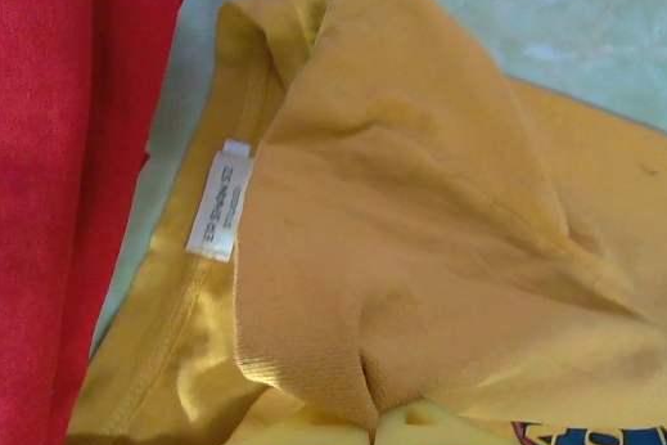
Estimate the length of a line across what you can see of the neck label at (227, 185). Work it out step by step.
Actual size ≈ 4.7 cm
Edges: (207, 256), (241, 141)
Apparent size = √((241 - 207)² + (256 - 141)²) = 120 px
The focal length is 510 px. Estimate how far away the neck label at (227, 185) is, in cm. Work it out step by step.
Distance from the camera = focal length × actual size / apparent size = 510 × 4.7 / 120 = 20.0 cm
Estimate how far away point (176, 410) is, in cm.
18.7
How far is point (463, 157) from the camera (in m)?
0.202
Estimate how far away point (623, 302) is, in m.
0.229
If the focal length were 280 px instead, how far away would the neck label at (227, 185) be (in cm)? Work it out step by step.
Distance from the camera = focal length × actual size / apparent size = 280 × 4.7 / 120 = 11.0 cm
